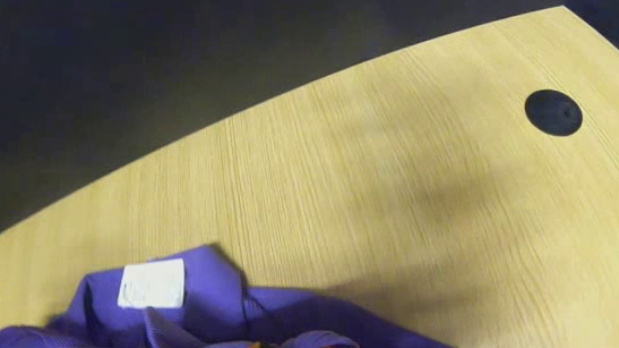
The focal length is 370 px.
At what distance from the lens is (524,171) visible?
25.5cm

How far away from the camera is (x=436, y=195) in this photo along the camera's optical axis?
274mm

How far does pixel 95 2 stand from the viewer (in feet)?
0.618

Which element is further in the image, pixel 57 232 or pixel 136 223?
pixel 57 232

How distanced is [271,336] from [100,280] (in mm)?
211

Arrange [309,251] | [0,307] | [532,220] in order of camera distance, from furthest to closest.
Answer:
[0,307] > [309,251] > [532,220]

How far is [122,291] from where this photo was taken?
1.021ft

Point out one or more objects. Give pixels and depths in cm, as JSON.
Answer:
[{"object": "label", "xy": [151, 283], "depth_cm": 30.5}]

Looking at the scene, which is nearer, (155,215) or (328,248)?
(328,248)

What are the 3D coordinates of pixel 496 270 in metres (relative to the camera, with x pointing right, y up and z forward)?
(0.134, -0.074, 0.226)

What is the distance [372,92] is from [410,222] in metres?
0.157

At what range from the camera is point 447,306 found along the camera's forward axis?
8.86 inches

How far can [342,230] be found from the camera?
0.285 meters

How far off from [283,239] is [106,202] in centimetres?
25.7

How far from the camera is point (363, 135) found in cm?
32.7

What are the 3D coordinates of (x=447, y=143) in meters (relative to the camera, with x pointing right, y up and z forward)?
(0.117, 0.030, 0.293)

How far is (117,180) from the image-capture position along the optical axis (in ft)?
1.376

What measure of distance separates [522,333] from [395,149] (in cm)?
19.7
